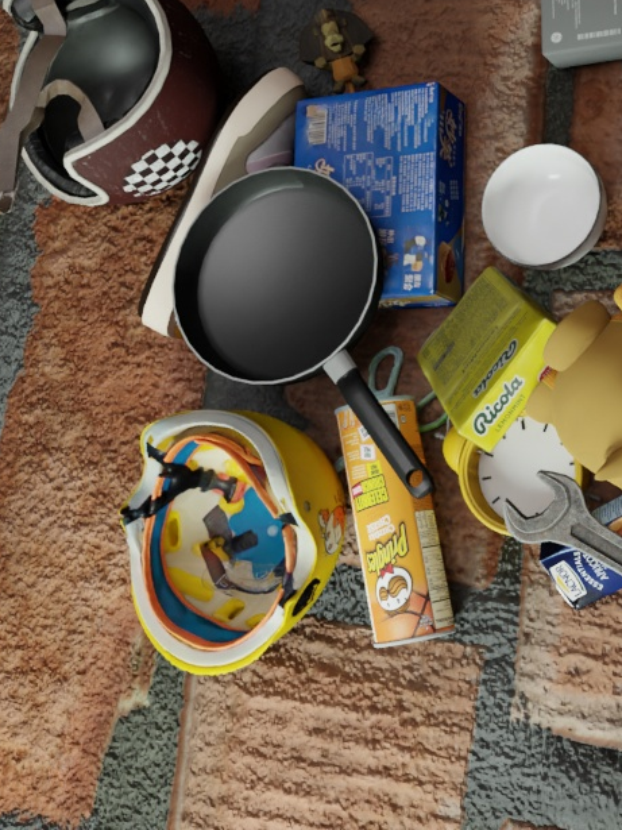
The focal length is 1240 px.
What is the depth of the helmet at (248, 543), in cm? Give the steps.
Edge pixels: (223, 410), (223, 674)
True span parallel to the image plane ≈ 24.6 cm
Span in pixels = 674 − 410 = 264 px
Distance = focal length × true span ÷ span in pixels = 1240 × 24.6 ÷ 264 = 115.5 cm
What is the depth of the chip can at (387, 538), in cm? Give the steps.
Edge pixels: (380, 401), (422, 641)
True span parallel to the image plane ≈ 22.0 cm
Span in pixels = √((422 − 380)² + (641 − 401)²) = 244 px
Distance = focal length × true span ÷ span in pixels = 1240 × 22.0 ÷ 244 = 111.8 cm
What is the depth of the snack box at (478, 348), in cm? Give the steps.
Edge pixels: (545, 313), (452, 427)
True span parallel to the image plane ≈ 12.9 cm
Span in pixels = √((545 − 452)² + (427 − 313)²) = 147 px
Distance = focal length × true span ÷ span in pixels = 1240 × 12.9 ÷ 147 = 108.8 cm
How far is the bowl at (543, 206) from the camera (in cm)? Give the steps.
Edge pixels: (543, 144), (543, 269)
True span parallel to the image plane ≈ 11.4 cm
Span in pixels = 269 − 144 = 125 px
Distance = focal length × true span ÷ span in pixels = 1240 × 11.4 ÷ 125 = 113.1 cm
